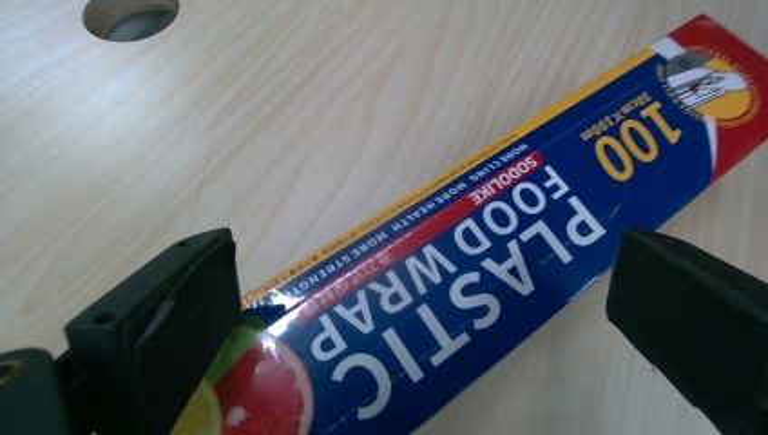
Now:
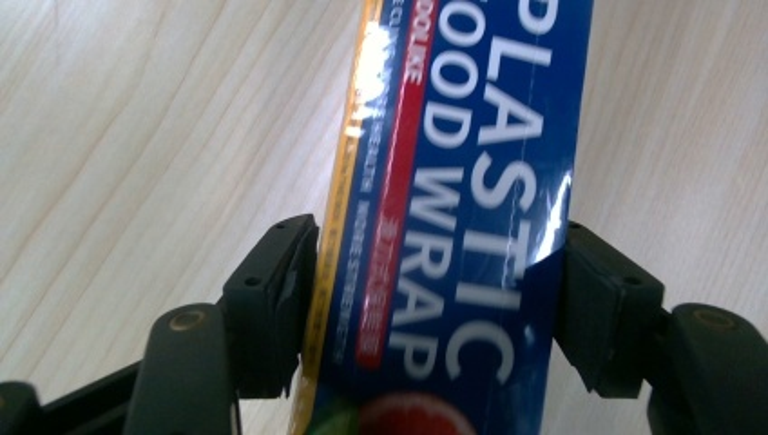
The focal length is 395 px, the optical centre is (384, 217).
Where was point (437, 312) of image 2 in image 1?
moved
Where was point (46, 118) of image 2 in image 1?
hidden
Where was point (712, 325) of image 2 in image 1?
on the gripper
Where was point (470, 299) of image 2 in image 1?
moved
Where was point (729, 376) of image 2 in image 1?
on the gripper
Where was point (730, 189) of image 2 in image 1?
out of view
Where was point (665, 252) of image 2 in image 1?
out of view
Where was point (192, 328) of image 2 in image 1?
on the gripper
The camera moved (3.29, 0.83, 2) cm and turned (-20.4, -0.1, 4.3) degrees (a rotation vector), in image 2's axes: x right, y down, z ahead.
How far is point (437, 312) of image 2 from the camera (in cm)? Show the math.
In image 1: it moved, so can't triangulate
Depth ~ 7.7 cm
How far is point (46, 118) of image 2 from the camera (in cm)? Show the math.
In image 1: hidden, so can't triangulate
Depth ~ 13.1 cm
